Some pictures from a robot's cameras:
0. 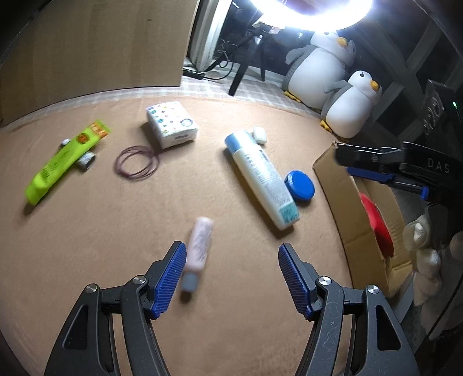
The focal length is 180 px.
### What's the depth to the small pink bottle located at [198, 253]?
16.7 centimeters

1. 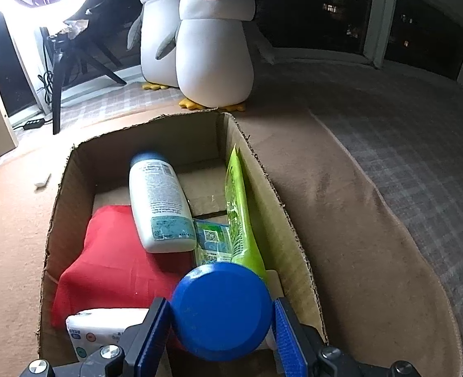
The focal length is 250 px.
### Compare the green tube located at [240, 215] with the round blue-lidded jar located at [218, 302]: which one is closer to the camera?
the round blue-lidded jar

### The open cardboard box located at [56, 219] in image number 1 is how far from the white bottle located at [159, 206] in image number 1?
9.2 centimeters

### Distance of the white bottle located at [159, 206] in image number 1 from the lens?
18.4 centimeters

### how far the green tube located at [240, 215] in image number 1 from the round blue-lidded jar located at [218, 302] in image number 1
8.7 centimeters

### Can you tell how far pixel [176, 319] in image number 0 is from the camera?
13.7 centimeters

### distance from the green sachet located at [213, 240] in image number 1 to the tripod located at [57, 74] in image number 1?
43.8 centimeters

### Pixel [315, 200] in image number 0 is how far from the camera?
26.4 centimeters

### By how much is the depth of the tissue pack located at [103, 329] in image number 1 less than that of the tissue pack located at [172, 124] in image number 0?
10.6 centimeters

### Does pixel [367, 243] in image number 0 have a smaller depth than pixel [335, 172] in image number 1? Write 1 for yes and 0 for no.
1

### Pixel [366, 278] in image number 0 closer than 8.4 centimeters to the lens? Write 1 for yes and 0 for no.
0

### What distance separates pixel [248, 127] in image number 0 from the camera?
30.1 centimeters

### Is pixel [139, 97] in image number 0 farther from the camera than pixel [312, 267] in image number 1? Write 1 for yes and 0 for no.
1

